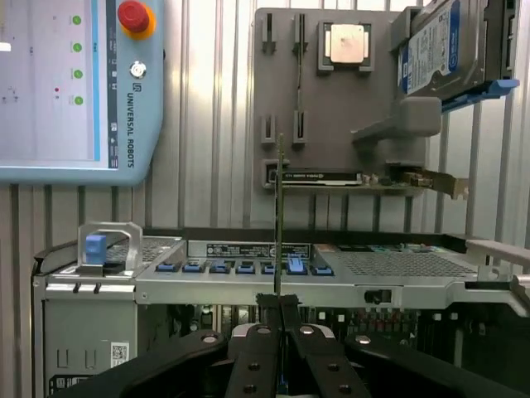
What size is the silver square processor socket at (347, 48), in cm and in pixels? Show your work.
Physical size: about 4.4 cm
Opposite edges: (347, 24), (347, 63)
Apparent size = 63 - 24 = 39 px
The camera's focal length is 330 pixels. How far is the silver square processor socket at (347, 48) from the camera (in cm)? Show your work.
Depth = focal length * physical size / apparent size = 330 * 4.4 / 39 = 37.2 cm
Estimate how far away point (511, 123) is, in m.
0.403
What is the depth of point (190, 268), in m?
0.251
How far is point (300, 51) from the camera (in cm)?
36.8
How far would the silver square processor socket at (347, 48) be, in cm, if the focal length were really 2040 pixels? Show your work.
Depth = focal length * physical size / apparent size = 2040 * 4.4 / 39 = 230.2 cm
